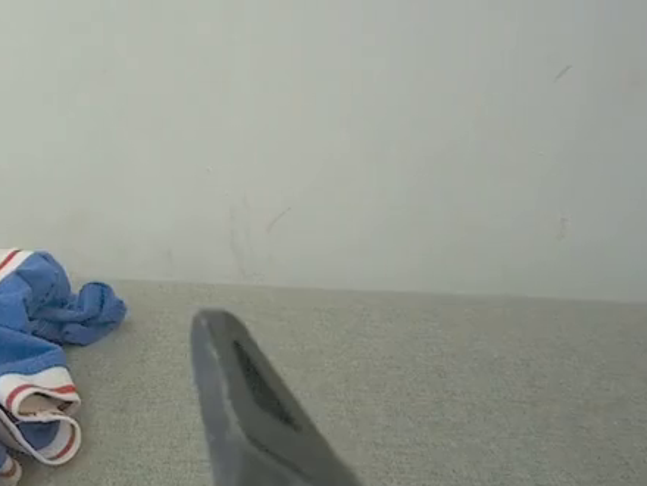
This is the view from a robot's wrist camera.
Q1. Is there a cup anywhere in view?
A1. No, there's no cup.

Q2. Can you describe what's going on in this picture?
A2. A crumpled piece of fabric lies at the left edge of a grey, textured surface, in front of a plain pale wall with a few scuff marks. A dark grey gripper finger pokes up from the bottom of the view. The rest of the surface is empty.

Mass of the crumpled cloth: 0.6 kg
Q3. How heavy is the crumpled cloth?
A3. The crumpled cloth has a mass of 0.6 kg.

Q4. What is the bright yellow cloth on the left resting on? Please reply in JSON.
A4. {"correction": "the cloth is blue with white and red striped trim, not yellow", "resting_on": "a grey, fabric-like surface"}

Q5. Farther one, the point at <31, 31> or the point seen at <537, 483>? Use a full sentence.
A5. Depth comparison of the point at <31, 31> and the point seen at <537, 483>: the farther is the point at <31, 31>.

